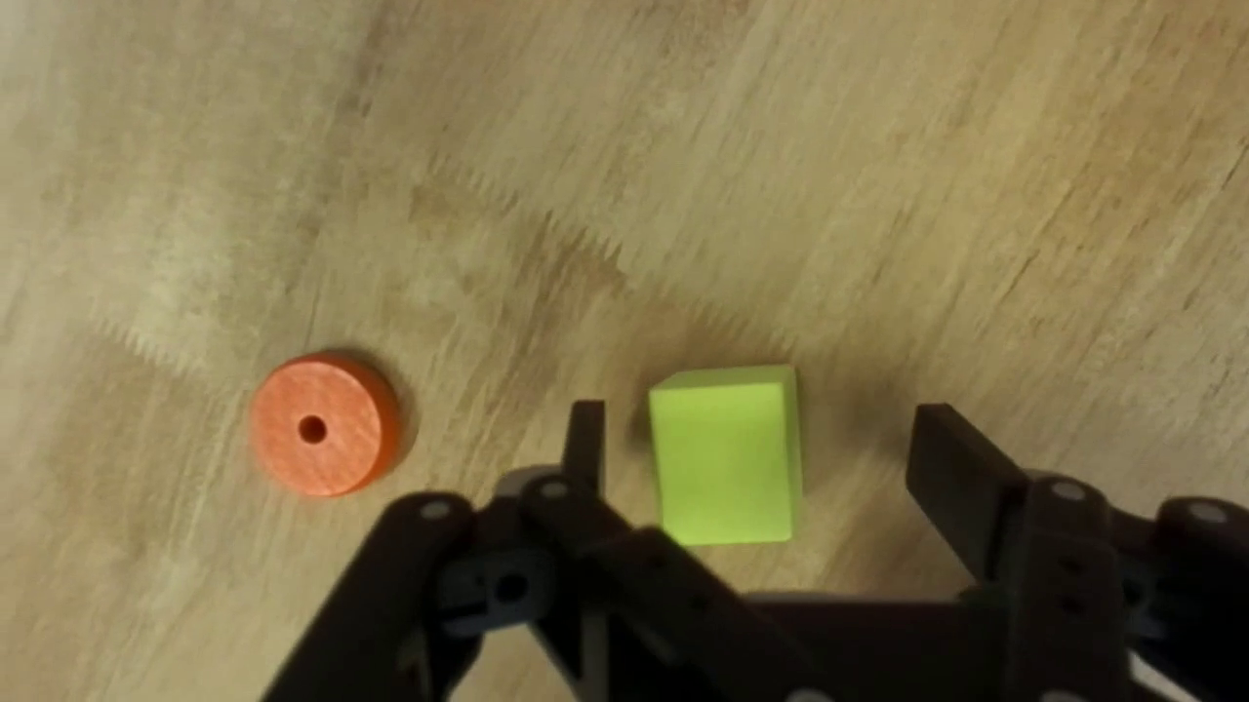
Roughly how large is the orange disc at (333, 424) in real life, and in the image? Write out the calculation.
Real size ≈ 3.8 cm
Endpoints: (251, 424), (398, 424)
Size in pixels = 398 − 251 = 147 px
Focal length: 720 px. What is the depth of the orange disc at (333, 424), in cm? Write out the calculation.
Depth = focal length × real size / size in pixels = 720 × 3.8 / 147 = 18.6 cm
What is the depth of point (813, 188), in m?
0.17
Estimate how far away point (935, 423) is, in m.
0.15
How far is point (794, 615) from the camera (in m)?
0.09
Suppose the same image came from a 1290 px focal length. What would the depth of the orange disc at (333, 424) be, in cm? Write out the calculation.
Depth = focal length × real size / size in pixels = 1290 × 3.8 / 147 = 33.3 cm
